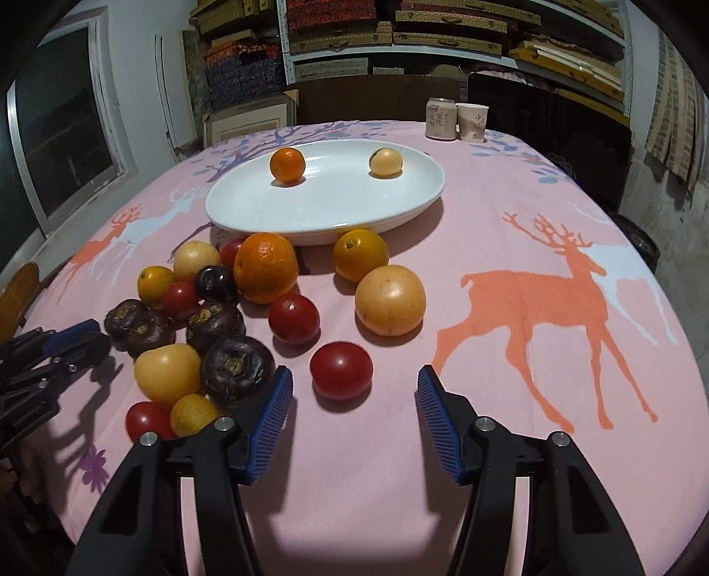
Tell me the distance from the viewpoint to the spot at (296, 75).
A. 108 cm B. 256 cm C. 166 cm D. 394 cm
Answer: A
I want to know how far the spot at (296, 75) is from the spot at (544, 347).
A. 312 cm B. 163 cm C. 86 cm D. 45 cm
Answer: B
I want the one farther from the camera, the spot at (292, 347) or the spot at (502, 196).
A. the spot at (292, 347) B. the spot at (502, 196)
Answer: B
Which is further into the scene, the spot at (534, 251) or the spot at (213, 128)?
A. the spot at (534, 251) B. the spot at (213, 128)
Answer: B
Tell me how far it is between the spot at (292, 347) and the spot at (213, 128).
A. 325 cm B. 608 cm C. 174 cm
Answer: C
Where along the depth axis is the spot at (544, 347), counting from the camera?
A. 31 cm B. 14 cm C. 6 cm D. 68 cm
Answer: B
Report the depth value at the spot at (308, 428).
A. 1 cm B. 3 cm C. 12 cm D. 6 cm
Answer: C
